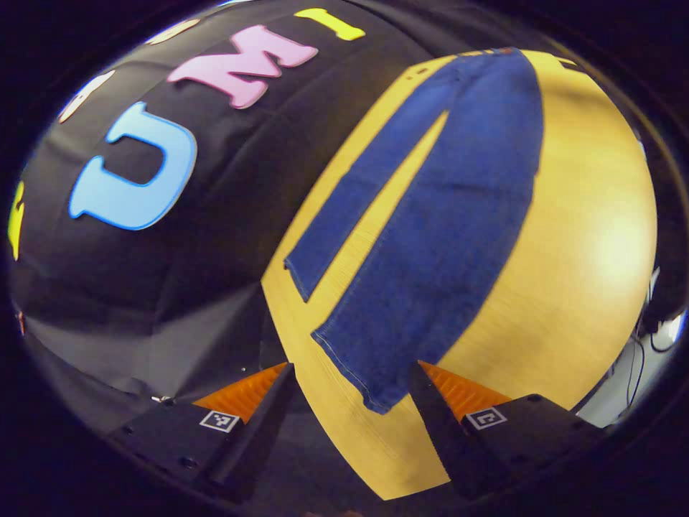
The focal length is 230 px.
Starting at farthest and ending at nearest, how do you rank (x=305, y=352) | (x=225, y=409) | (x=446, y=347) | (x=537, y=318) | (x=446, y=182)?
(x=305, y=352)
(x=446, y=182)
(x=446, y=347)
(x=537, y=318)
(x=225, y=409)

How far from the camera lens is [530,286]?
16.2 centimetres

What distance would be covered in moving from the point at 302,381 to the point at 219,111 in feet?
2.407

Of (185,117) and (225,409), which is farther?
(185,117)

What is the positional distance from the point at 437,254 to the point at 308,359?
313 mm

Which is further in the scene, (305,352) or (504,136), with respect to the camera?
(305,352)

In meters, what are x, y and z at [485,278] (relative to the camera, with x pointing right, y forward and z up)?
(0.147, 0.207, -0.023)

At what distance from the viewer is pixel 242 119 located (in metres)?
0.438

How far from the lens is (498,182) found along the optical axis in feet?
0.740

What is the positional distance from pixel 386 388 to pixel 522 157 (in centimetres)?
37.7

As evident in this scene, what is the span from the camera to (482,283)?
20.7 centimetres

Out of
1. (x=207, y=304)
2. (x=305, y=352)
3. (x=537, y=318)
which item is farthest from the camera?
(x=207, y=304)

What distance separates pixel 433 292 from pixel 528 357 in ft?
0.463

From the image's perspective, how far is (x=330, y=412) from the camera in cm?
28.9

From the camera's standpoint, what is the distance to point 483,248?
0.725ft

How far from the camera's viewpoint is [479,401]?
74 mm

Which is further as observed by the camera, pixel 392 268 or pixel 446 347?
pixel 392 268

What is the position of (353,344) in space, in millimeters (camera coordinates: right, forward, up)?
(13, 321, -145)

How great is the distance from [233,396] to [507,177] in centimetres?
34.8

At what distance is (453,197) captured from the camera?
276 millimetres

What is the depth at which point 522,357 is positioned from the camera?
0.461 feet

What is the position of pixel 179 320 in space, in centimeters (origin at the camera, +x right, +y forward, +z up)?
(-48.4, 52.4, -20.3)

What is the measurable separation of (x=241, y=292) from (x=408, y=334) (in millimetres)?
603
